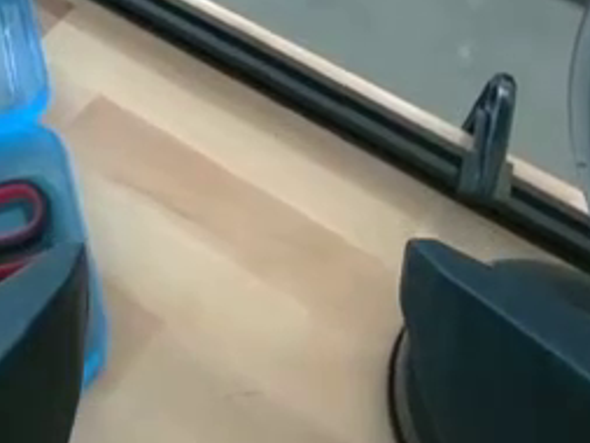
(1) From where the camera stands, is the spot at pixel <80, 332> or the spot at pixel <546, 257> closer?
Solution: The spot at pixel <80, 332>.
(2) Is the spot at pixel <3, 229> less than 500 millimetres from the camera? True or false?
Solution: True.
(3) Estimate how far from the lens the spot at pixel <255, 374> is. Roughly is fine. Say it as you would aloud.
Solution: Three hundred sixty-seven millimetres.
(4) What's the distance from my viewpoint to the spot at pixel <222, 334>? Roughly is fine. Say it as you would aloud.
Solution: Three hundred seventy-four millimetres.
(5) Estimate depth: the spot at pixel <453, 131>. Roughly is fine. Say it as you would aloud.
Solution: Four hundred thirty-four millimetres.
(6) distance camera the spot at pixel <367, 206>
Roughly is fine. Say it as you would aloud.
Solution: Four hundred fourteen millimetres.
